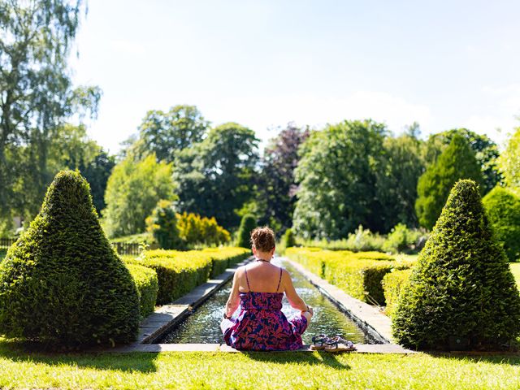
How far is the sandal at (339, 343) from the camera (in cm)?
503.9
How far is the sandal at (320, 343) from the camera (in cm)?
510.7
